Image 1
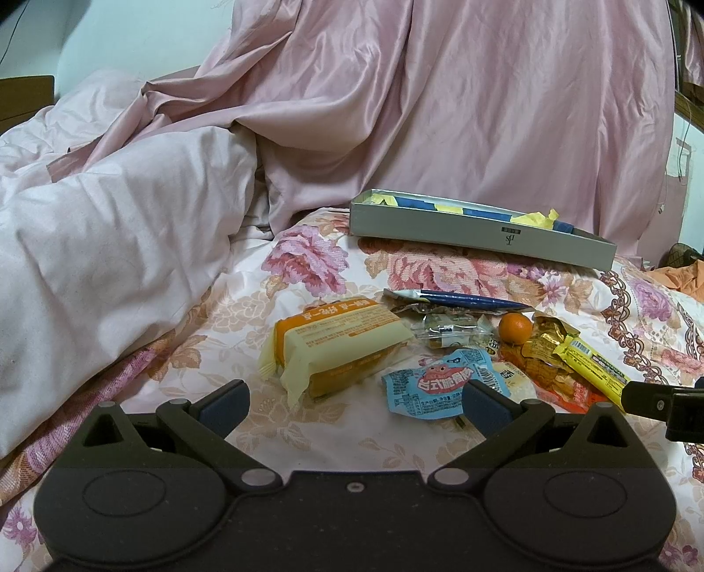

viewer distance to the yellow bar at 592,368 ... 10.2 in.
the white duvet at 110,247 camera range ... 7.4 in.
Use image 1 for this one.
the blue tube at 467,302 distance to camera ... 13.3 in.
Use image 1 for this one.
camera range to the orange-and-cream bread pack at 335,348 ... 8.9 in.
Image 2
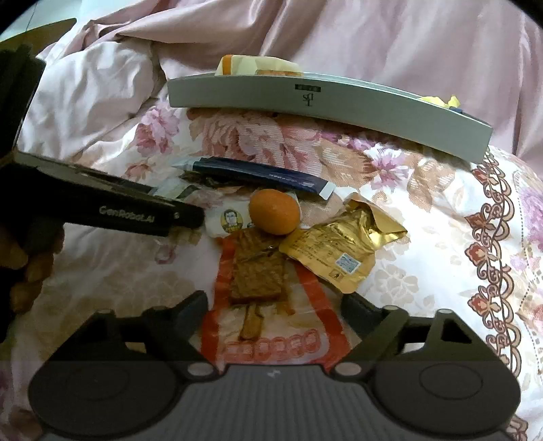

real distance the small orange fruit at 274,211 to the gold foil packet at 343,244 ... 2.1 in.
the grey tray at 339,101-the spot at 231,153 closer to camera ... The grey tray at 339,101.
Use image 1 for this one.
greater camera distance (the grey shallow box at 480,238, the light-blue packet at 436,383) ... The grey shallow box.
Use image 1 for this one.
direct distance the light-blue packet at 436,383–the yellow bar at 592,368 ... 6.9 in.
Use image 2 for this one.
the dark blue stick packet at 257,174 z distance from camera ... 8.8 in.
